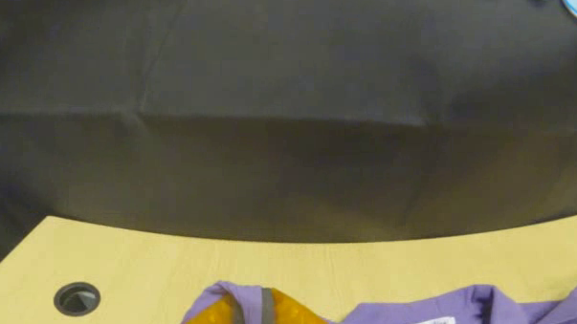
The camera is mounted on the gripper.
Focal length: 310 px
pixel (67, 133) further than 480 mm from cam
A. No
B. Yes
A
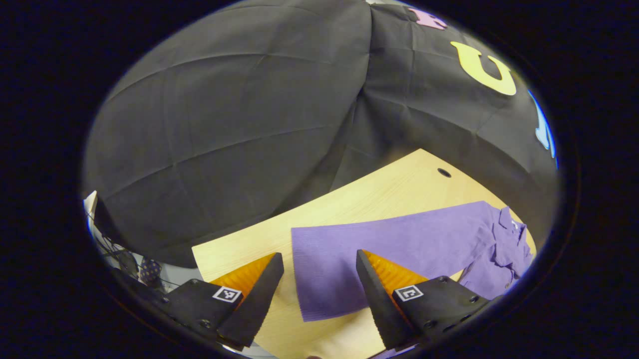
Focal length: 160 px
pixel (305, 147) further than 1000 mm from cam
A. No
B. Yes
A
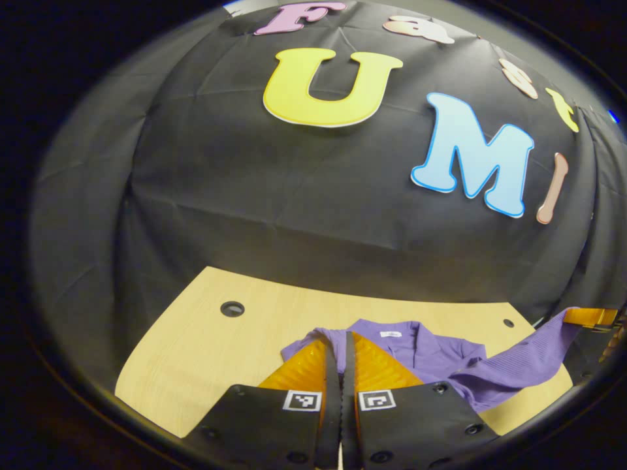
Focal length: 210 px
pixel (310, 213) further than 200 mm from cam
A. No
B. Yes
B
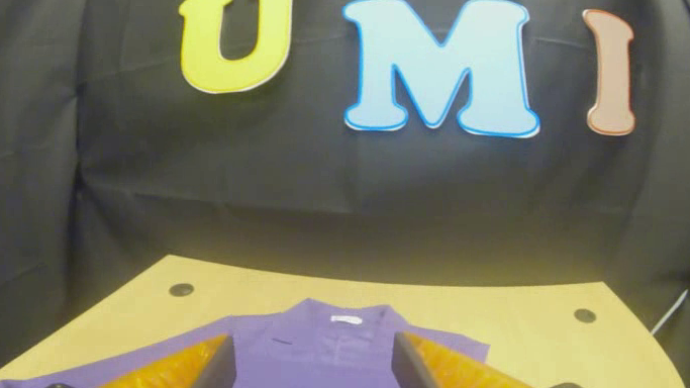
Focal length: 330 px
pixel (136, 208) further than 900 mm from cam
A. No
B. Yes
A
